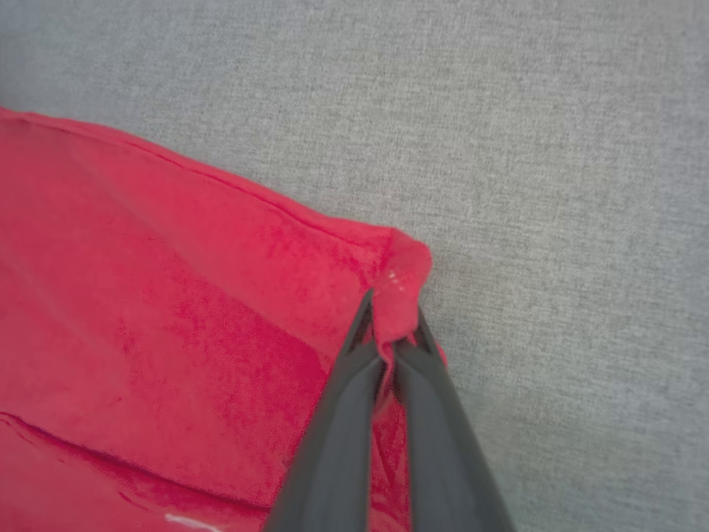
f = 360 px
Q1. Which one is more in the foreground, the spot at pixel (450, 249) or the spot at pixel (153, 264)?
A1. spot at pixel (450, 249)

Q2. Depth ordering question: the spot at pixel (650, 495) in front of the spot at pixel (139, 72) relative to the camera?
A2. yes

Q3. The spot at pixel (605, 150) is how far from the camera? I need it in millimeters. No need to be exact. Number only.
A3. 127

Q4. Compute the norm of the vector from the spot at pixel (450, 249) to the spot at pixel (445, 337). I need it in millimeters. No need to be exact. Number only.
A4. 33

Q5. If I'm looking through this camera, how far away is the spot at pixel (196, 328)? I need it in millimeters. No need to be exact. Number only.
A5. 148

